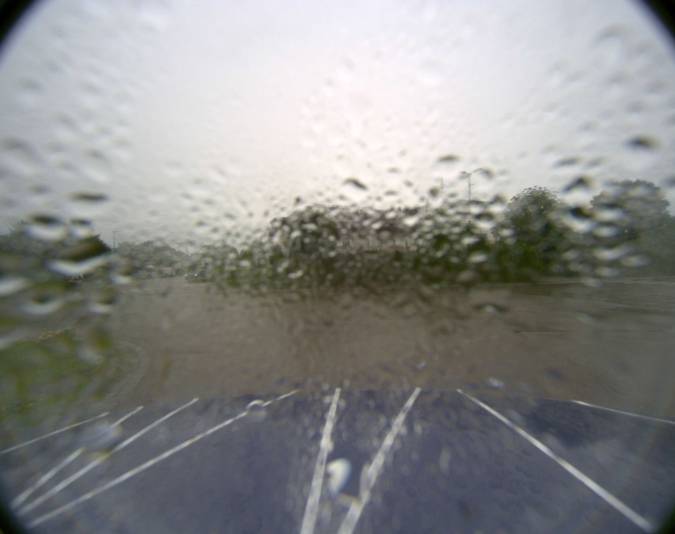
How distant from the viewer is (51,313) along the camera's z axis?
1100cm

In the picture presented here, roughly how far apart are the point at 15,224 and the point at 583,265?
51.1 m

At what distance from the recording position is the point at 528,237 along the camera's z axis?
22.8 meters

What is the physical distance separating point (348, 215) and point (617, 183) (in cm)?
3562

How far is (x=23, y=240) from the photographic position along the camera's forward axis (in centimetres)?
2198

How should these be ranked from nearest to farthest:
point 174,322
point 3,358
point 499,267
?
1. point 3,358
2. point 174,322
3. point 499,267

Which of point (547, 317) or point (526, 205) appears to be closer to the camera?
point (547, 317)

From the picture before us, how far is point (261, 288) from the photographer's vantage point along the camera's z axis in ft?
60.9

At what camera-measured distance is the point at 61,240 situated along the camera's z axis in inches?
766

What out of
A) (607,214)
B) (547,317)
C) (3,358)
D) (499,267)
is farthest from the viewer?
(607,214)

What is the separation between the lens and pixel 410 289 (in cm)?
1818

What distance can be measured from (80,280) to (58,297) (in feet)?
13.5

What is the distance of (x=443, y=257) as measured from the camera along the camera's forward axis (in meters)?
18.0

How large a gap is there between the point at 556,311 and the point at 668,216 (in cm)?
3489

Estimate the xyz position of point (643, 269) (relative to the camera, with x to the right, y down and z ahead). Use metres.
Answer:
(26.08, 0.02, 20.32)

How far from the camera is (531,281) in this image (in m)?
17.9

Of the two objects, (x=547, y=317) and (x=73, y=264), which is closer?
(x=547, y=317)

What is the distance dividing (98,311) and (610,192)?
49.4 m

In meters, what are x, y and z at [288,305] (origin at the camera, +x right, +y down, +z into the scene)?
(-2.31, 1.66, 10.91)

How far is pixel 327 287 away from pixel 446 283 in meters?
9.07

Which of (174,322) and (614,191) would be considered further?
(614,191)

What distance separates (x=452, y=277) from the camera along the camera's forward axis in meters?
18.0

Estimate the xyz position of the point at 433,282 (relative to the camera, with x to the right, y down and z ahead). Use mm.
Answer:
(7264, 1008, 18139)
